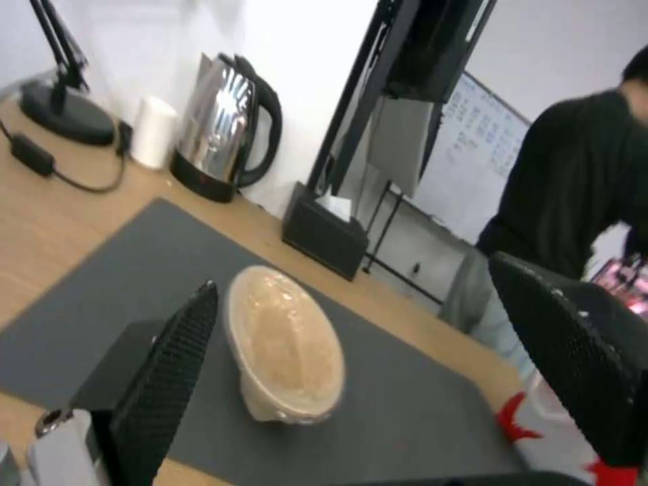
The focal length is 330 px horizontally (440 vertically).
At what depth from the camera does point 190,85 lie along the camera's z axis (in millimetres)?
800

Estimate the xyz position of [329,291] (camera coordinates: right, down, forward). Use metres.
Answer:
(0.016, 0.074, 0.716)

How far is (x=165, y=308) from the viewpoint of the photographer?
0.404m

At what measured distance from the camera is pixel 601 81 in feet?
8.448

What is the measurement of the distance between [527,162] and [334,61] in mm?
827

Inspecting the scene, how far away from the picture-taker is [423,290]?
3230 mm

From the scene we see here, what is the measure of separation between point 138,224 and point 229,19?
18.03 inches

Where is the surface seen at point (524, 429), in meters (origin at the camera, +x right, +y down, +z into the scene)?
(0.385, 0.262, 0.620)

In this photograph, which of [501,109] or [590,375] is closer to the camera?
[590,375]

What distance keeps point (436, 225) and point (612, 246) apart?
1517 mm

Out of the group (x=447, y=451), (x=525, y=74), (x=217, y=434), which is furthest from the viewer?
(x=525, y=74)

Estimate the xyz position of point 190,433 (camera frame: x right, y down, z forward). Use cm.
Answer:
(-12.1, 12.9, 30.2)

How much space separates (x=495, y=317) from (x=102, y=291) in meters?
1.197

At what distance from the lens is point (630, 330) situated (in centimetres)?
7.6

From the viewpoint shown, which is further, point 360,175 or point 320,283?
point 360,175

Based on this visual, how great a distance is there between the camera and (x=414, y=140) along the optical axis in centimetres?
173.7

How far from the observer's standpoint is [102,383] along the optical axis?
0.072m

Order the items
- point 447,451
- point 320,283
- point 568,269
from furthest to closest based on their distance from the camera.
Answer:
point 568,269 > point 320,283 > point 447,451

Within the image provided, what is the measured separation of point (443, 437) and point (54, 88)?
82.3 centimetres

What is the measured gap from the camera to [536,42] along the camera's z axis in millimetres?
2560

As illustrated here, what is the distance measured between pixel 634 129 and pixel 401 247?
2.161m

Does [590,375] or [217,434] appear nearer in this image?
[590,375]

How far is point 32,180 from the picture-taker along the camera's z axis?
0.447 meters
